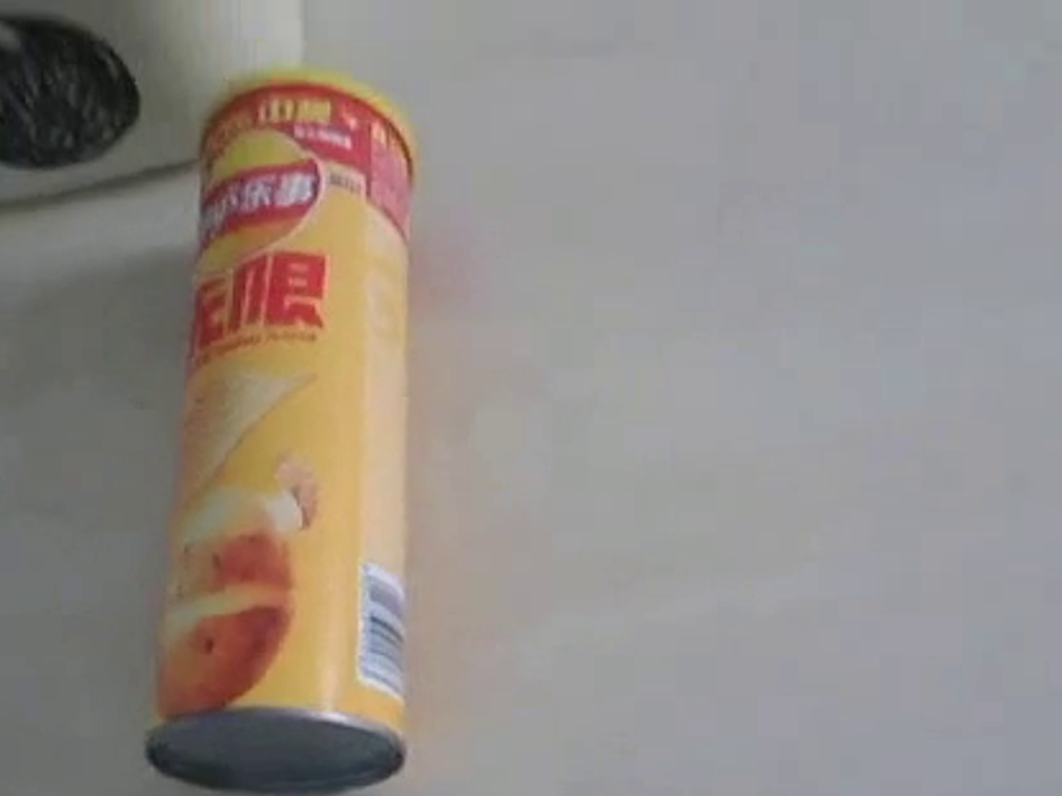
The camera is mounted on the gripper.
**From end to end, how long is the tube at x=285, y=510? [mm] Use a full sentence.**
The longest side of the tube at x=285, y=510 is approximately 219 millimetres.

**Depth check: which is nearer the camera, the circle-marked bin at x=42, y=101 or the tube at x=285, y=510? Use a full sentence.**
In the comparison between the circle-marked bin at x=42, y=101 and the tube at x=285, y=510, the closer to the camera is the tube.

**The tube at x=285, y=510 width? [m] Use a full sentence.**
The tube at x=285, y=510 is roughly 0.061 metres across.

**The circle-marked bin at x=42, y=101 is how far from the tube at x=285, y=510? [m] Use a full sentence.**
distance from the tube at x=285, y=510 to the circle-marked bin at x=42, y=101 is roughly 0.202 metres

